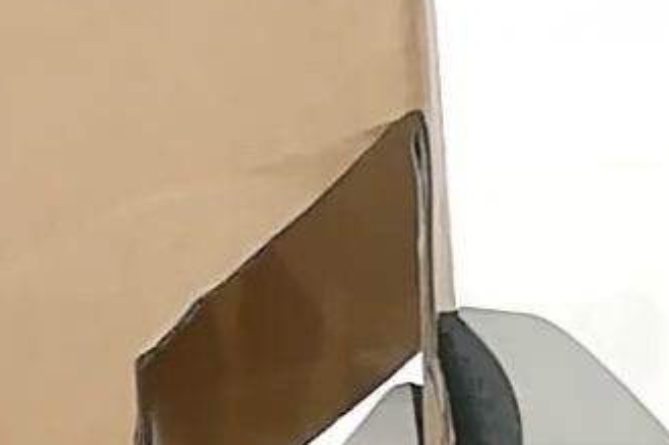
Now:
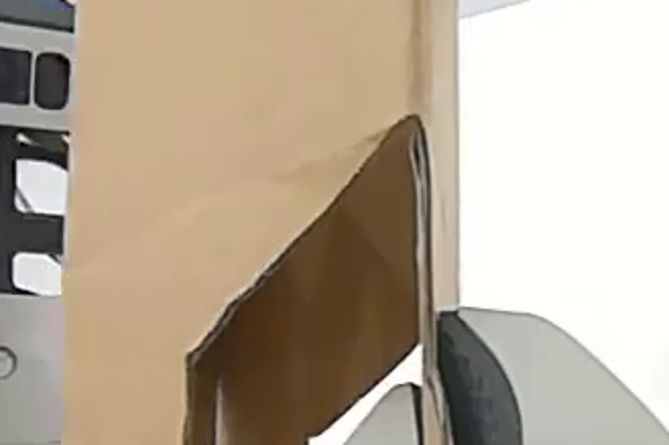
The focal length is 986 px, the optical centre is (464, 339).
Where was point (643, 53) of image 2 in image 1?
[553, 24]
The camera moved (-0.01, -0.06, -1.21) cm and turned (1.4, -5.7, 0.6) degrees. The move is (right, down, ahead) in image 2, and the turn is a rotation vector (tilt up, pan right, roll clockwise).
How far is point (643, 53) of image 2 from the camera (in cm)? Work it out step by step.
Match in image 1: (553, 24)
Lens distortion: too large to triangulate
Estimated depth ≈ 51.7 cm
